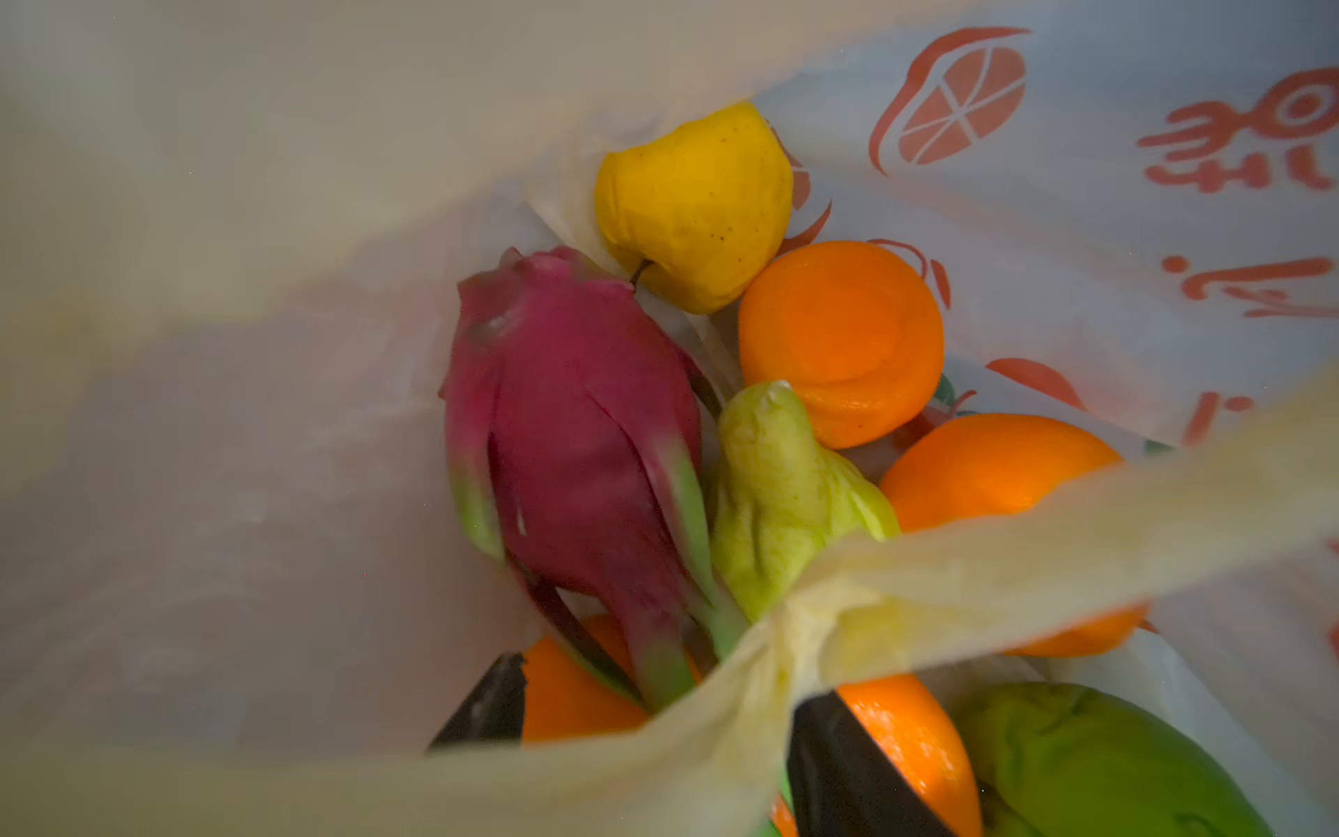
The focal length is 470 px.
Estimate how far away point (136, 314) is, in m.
0.233
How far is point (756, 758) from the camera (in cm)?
9.1
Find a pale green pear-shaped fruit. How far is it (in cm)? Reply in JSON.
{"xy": [792, 498], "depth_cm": 13.0}
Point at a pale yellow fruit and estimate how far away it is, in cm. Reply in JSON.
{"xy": [694, 193], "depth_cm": 16.3}
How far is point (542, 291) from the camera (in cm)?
14.0
